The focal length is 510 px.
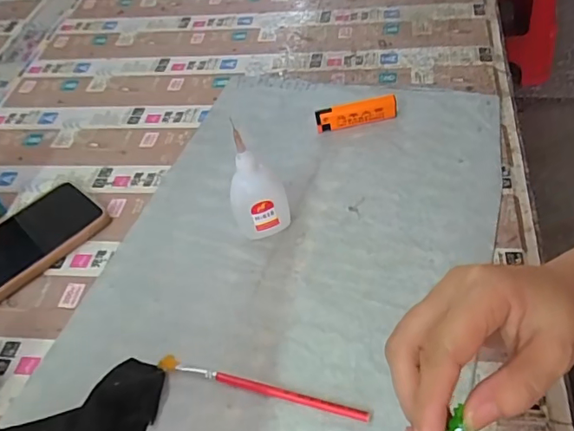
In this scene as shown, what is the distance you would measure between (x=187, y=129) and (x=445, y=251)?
301 millimetres

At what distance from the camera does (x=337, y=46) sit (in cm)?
60.0

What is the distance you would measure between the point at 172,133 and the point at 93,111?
110 millimetres

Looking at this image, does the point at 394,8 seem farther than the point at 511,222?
Yes

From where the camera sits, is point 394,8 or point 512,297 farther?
point 394,8

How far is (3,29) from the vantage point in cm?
74.0

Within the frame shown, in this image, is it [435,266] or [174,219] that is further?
[174,219]

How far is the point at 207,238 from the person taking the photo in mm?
440

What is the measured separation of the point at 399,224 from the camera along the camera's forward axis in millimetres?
414

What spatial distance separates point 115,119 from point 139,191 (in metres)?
0.13

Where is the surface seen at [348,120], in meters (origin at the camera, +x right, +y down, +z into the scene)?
(0.061, -0.093, 0.498)

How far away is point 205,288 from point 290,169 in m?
0.14

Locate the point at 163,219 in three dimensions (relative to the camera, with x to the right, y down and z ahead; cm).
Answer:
(-10.9, 0.4, 46.2)

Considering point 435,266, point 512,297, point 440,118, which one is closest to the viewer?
point 512,297

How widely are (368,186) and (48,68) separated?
455mm

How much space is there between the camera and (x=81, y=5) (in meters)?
0.75

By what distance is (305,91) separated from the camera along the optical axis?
55.8 cm

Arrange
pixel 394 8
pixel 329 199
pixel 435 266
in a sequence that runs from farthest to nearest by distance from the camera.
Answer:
pixel 394 8 → pixel 329 199 → pixel 435 266

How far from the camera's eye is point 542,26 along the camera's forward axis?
4.616 ft

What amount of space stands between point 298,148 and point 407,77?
150 millimetres

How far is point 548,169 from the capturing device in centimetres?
134.1

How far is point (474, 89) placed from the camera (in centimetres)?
50.8

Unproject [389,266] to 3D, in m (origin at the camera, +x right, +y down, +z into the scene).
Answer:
(0.080, 0.040, 0.386)
